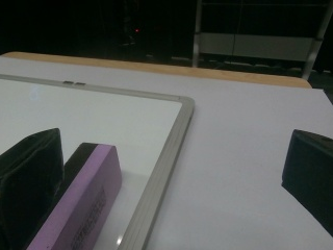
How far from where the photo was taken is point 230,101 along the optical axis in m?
0.36

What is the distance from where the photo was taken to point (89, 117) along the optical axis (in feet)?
1.00

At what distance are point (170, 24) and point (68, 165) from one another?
1914 mm

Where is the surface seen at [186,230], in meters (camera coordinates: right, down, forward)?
(0.016, 0.086, 0.184)

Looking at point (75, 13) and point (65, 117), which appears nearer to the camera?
point (65, 117)

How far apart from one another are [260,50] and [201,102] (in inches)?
58.42

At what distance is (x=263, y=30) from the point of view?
5.142 feet

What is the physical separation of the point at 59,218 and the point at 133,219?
0.227 ft

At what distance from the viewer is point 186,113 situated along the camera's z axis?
309 mm

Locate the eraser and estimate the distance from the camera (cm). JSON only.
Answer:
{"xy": [85, 198], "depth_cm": 14.5}

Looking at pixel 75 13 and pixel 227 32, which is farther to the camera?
pixel 227 32

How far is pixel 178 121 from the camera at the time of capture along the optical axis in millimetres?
295

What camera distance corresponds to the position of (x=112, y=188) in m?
0.19

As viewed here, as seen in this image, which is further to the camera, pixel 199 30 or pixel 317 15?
pixel 199 30

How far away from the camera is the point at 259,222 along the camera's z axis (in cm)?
19.2

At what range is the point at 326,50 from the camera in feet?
5.01

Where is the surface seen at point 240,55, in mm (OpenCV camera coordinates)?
(539, -505, 1691)

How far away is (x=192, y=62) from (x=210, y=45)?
0.18 metres
